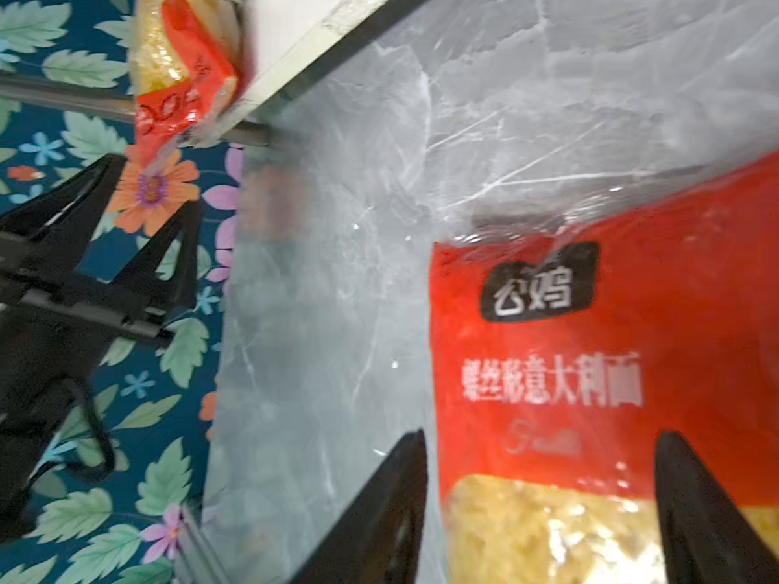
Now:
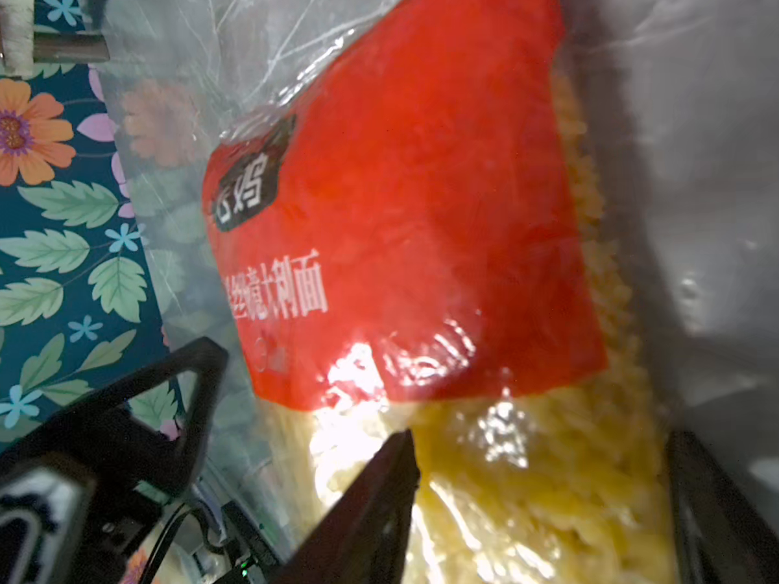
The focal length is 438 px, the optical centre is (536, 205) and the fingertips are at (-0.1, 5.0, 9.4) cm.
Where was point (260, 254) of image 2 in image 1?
[555, 347]
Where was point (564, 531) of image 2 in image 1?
out of view
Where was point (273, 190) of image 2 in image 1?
[588, 299]
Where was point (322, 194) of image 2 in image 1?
[652, 311]
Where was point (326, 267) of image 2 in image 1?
[646, 369]
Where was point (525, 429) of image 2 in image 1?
out of view
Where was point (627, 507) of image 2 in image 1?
out of view
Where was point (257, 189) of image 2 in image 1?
[564, 294]
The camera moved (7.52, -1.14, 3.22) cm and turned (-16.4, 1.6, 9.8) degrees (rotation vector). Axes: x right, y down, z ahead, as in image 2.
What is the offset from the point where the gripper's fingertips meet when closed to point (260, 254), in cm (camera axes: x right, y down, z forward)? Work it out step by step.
Match in image 1: (555, 347)
Lens distortion: small
With the camera's turn undone = (555, 347) rotated by (16.4, -1.6, -9.8) degrees = (554, 213)
Shift in x = 554 − 260 = 294 px
Pixels from centre = 554 − 536 = 18 px
Depth = (focal length × move right − pixels from centre × move ahead) / shift = (438 × 7.52 − 18 × 3.22) / 294 = (3293.76 − 57.96) / 294 = 3235.8 / 294 = 11.0 cm
Right of the camera = (x − centre x) × depth / focal length = (260 − 536) × 11.0 / 438 = -6.9 cm
Down from the camera = (y − centre y) × depth / focal length = (254 − 205) × 11.0 / 438 = 1.2 cm
Offset = (right, down, depth) − fingertips = (-6.9, 1.2, 11.0) − (-0.1, 5.0, 9.4) = (-6.8, -3.8, 1.6) cm
Between the fingers? no
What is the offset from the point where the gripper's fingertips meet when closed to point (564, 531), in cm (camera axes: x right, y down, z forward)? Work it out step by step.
Match in image 1: out of view, so can't triangulate
Depth ≈ 8.5 cm
Right of the camera ≈ 0.5 cm
Down from the camera ≈ 6.0 cm
Offset = (right, down, depth) − fingertips = (0.5, 6.0, 8.5) − (-0.1, 5.0, 9.4) = (0.6, 1.0, -0.9) cm
Between the fingers? yes
